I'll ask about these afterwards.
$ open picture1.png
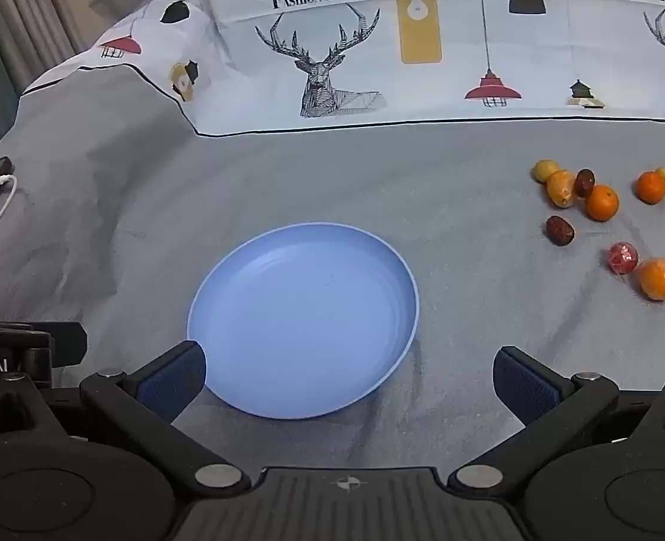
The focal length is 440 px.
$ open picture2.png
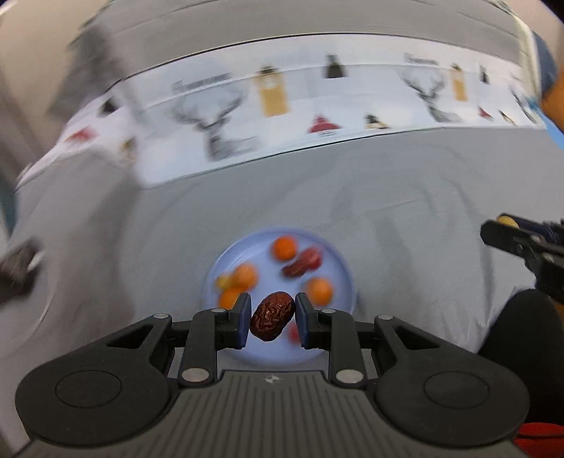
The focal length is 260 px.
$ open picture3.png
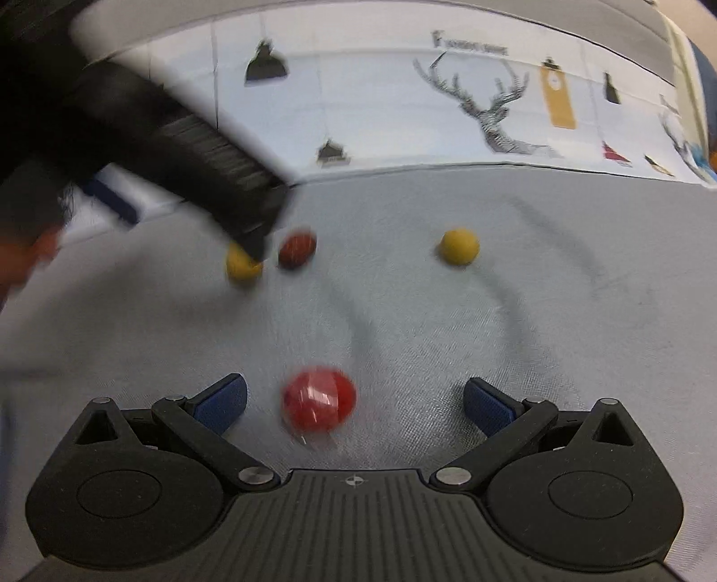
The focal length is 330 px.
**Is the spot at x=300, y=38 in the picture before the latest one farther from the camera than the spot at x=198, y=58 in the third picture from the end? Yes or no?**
no

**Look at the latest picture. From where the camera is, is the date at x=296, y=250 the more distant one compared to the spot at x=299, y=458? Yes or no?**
yes

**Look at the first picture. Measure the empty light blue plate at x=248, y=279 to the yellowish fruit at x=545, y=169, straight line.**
approx. 33.4 centimetres

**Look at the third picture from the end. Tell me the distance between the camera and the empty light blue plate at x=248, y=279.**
approx. 42.2 centimetres

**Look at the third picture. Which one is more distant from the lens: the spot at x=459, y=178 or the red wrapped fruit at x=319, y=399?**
the spot at x=459, y=178

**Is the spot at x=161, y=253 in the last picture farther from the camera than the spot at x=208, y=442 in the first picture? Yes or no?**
no

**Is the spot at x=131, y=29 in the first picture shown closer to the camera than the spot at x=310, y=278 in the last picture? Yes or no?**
no

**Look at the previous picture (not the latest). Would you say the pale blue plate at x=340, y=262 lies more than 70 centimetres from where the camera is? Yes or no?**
no

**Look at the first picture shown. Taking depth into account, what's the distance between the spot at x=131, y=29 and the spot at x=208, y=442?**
approx. 59.7 centimetres

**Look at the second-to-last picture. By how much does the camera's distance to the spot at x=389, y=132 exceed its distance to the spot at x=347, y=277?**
approx. 21.6 centimetres

